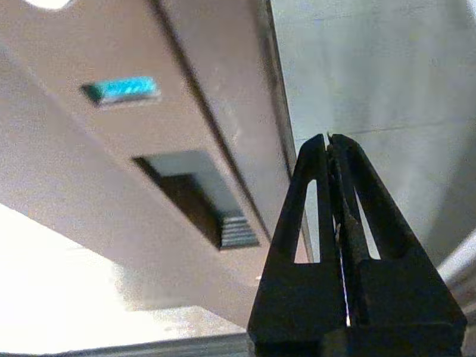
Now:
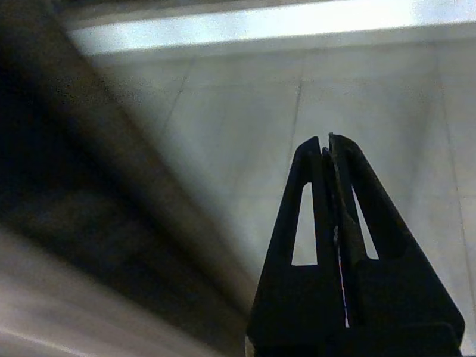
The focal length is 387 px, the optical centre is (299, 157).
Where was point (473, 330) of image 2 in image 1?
hidden
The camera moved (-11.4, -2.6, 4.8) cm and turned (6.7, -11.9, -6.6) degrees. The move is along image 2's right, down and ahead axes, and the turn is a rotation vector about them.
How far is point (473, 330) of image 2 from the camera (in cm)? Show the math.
Same point in image 1: hidden, so can't triangulate
Estimated depth ≈ 115.3 cm
